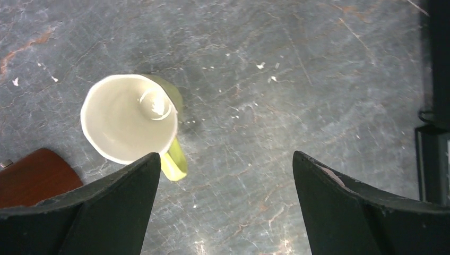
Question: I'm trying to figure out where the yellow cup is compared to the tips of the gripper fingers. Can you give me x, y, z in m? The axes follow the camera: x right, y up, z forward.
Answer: -0.113, 0.032, 0.119

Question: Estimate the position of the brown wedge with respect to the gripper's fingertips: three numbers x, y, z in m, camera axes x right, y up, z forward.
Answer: -0.230, -0.037, 0.119

